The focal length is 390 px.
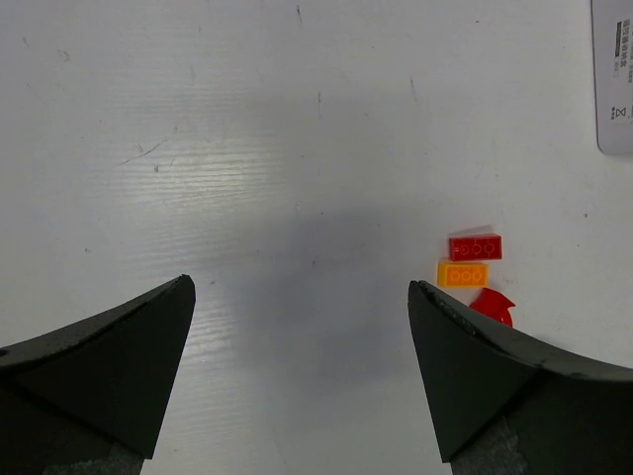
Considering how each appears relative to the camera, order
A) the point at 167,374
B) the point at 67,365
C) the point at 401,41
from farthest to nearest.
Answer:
the point at 401,41, the point at 167,374, the point at 67,365

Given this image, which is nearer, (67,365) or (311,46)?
(67,365)

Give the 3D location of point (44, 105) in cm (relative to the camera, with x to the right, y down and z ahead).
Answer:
(-16.1, -8.0, 22.7)

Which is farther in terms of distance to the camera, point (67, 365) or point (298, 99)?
point (298, 99)

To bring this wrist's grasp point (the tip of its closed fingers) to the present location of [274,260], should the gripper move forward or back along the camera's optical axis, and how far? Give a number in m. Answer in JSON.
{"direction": "forward", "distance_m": 0.105}

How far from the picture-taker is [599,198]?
11.23 inches

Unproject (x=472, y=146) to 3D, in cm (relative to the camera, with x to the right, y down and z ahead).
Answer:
(10.9, -6.5, 26.7)

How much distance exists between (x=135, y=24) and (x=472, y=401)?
263 mm

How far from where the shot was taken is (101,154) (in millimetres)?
234

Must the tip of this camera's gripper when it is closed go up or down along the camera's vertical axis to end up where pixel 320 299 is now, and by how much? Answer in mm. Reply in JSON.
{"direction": "down", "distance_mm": 22}

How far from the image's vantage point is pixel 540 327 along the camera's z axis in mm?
287

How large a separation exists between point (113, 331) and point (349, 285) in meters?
0.19

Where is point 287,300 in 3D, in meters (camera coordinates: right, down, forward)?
(-0.018, 0.040, 0.258)

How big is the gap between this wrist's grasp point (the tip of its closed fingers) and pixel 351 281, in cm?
11.8

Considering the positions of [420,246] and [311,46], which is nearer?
[311,46]

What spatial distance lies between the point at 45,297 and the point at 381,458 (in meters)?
0.25

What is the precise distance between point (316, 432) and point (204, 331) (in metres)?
0.11

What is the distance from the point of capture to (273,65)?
0.24 metres

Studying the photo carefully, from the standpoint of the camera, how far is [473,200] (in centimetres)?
27.1

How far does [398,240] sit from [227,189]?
0.389 feet

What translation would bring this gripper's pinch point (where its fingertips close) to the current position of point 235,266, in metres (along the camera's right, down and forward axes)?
(-0.045, 0.000, 0.102)

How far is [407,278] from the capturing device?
269 mm

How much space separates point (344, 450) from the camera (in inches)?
10.76

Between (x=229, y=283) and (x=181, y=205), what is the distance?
0.06m

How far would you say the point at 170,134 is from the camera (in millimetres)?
239

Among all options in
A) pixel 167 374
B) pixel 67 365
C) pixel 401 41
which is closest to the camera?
pixel 67 365

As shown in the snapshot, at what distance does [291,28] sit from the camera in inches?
9.59
